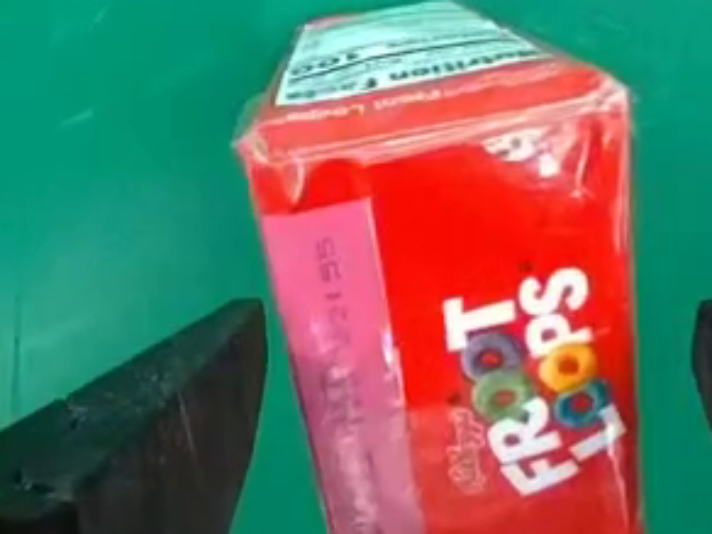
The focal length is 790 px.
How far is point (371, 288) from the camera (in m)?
0.087
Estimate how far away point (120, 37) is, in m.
0.192
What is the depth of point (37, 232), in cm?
20.2
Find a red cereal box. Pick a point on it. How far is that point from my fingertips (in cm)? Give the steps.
Where the fingertips would meet: at (485, 333), depth ≈ 11.0 cm
Red cereal box: at (435, 140), depth ≈ 8.4 cm
Ahead = object depth − fingertip depth = 8.4 − 11.0 = -2.6 cm
Right of the fingertips ≈ -0.8 cm
Down from the fingertips ≈ -2.5 cm
Distance = √(ahead² + right² + down²) = √((-2.6)² + (-0.8)² + (-2.5)²) = 3.7 cm
